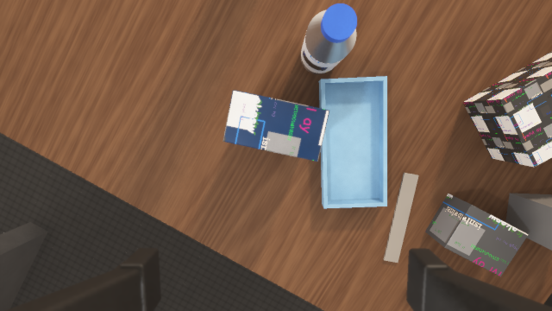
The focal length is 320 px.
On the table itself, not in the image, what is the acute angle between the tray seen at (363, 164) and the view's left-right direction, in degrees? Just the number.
88
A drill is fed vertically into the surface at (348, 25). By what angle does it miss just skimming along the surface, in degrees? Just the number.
90
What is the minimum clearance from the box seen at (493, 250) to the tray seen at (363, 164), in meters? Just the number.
0.08
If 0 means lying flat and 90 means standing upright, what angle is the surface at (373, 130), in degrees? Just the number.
0
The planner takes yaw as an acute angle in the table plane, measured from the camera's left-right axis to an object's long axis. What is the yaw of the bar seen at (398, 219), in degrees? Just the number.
80
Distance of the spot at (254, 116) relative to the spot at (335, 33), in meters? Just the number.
0.10
